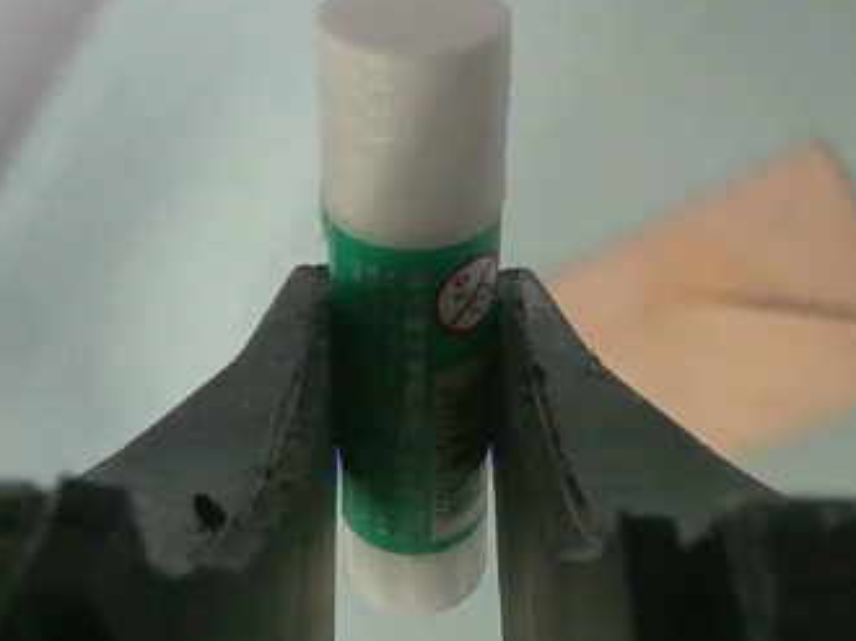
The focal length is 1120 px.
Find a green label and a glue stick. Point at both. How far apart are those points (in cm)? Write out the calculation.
Green label: at (411, 294), depth ≈ 11.5 cm
Glue stick: at (411, 29), depth ≈ 10.6 cm
Difference in the image plane ≈ 2.6 cm
Depth difference = 11.5 - 10.6 = 0.9 cm
Straight-line distance = √(difference in the image plane² + depth difference²) = √(2.6² + 0.9²) = 2.8 cm
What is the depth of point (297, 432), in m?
0.09
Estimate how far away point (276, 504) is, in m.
0.08
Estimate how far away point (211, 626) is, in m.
0.06
